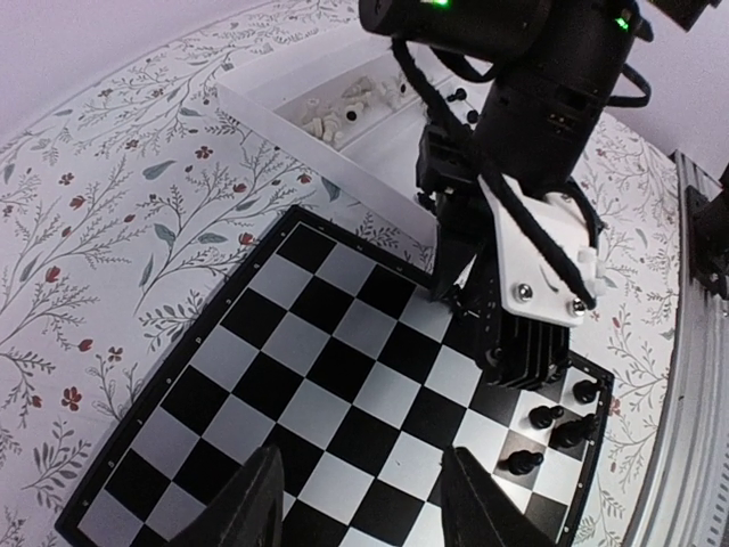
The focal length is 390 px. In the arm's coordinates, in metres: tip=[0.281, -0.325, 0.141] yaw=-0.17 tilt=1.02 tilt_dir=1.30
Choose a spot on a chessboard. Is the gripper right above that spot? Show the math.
Chessboard: at (322, 356)
Spot straight below the gripper: (330, 477)
Gap right in the picture ≈ -0.006 m
Gap up in the picture ≈ 0.073 m
Picture right, in the arm's axes = (cos(yaw), sin(yaw)) = (cos(-0.17), sin(-0.17)) = (0.986, -0.169)
Picture up, in the arm's axes = (-sin(yaw), cos(yaw)) = (0.169, 0.986)
Move = gap right × picture right + gap up × picture up = -0.006 × (0.986, -0.169) + 0.073 × (0.169, 0.986) = (0.006, 0.073) m
Goal = tip + move = (0.281, -0.325) + (0.006, 0.073) = (0.287, -0.252) m
Length of the move = √(0.006² + 0.073²) = 0.073 m
Lined up (within 0.02 m)? 0.073 ≥ 0.02, so no
